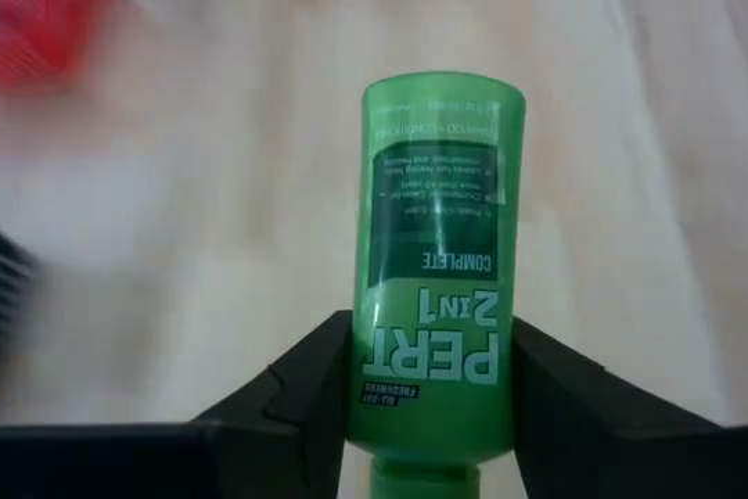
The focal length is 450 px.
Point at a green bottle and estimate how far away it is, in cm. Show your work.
Position in the image: (435, 277)
Endpoints: (355, 283), (511, 288)
Size in pixels = √((511 - 355)² + (288 - 283)²) = 156 px
Actual size ≈ 3.1 cm
Depth = focal length · actual size / size in pixels = 450 · 3.1 / 156 = 8.9 cm
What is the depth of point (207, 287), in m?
0.20
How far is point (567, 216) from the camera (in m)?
0.18
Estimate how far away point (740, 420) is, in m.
0.15
